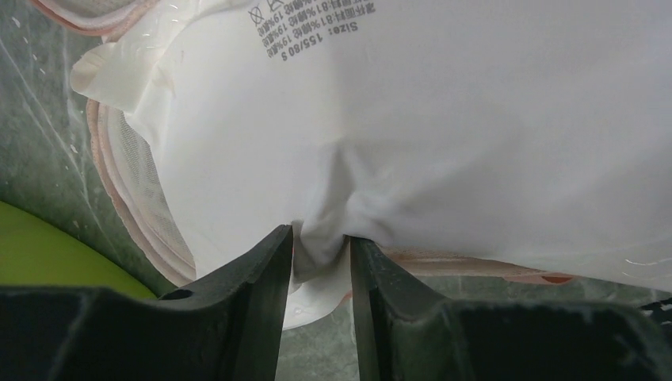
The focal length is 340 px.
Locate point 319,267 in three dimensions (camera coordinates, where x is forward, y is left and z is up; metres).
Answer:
(0.142, 0.006, -0.031)

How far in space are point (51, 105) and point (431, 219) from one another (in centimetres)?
26.3

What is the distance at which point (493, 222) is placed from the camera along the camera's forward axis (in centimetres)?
12.5

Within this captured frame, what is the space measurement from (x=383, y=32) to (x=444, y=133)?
1.48 inches

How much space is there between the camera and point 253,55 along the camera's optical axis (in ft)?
0.397

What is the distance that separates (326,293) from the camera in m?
0.156

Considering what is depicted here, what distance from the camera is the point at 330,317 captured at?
22.5 centimetres

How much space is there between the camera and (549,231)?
0.406ft

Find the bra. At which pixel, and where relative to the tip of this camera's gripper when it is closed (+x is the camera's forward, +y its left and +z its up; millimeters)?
(444, 119), offset (-37, -42, 42)

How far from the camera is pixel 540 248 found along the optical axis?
12.7 cm

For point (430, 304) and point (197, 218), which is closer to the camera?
point (430, 304)

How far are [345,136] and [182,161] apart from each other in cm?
10.2

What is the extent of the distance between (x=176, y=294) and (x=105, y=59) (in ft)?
0.442

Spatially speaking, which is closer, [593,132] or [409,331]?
[409,331]

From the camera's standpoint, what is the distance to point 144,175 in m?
0.203

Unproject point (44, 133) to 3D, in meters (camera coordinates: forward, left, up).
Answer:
(0.244, 0.210, 0.042)

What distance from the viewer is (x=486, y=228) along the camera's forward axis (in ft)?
0.414

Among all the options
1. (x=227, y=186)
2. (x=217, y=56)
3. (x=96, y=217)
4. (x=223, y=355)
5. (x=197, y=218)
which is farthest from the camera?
(x=96, y=217)
